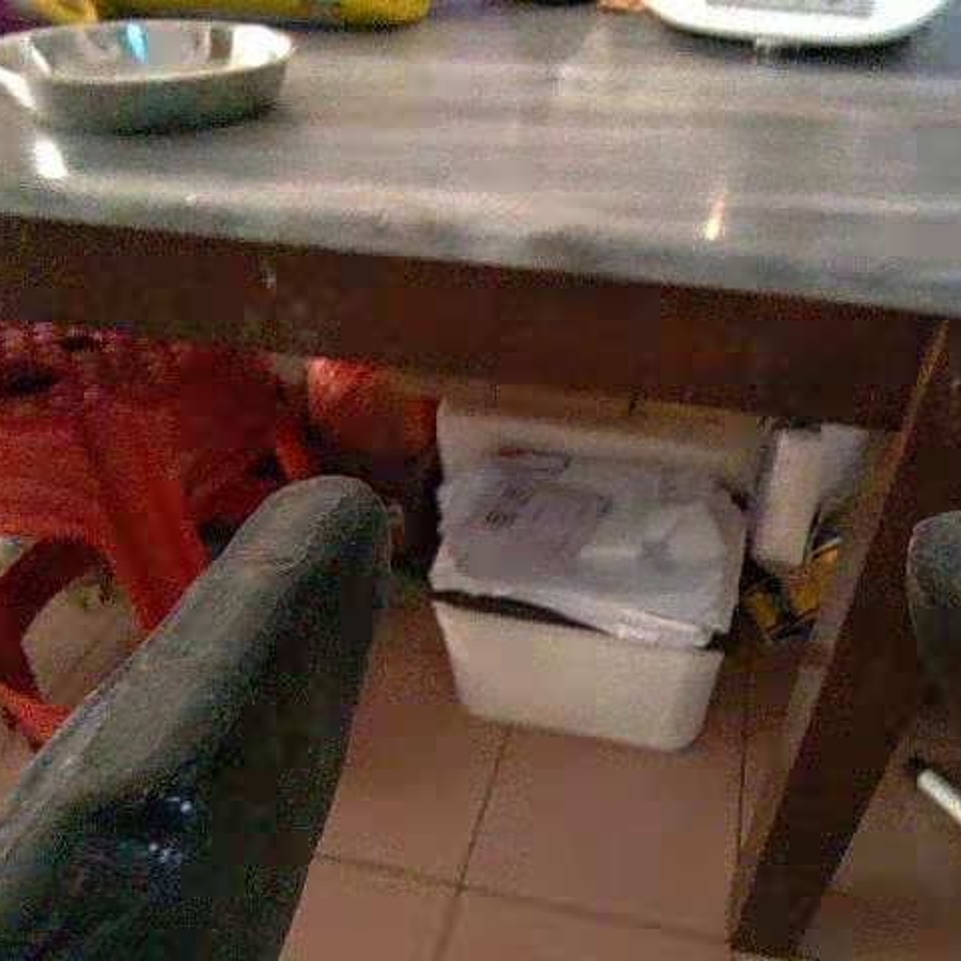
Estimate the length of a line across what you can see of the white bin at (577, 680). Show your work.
True size ≈ 29.7 cm
Edges: (452, 658), (708, 704)
Size in pixels = √((708 − 452)² + (704 − 658)²) = 260 px
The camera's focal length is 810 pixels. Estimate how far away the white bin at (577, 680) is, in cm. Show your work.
Distance from the camera = focal length × true size / size in pixels = 810 × 29.7 / 260 = 92.5 cm
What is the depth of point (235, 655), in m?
0.065
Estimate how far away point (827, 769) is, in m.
0.571
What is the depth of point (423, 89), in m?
0.510
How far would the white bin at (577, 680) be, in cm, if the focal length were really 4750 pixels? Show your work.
Distance from the camera = focal length × true size / size in pixels = 4750 × 29.7 / 260 = 542.6 cm
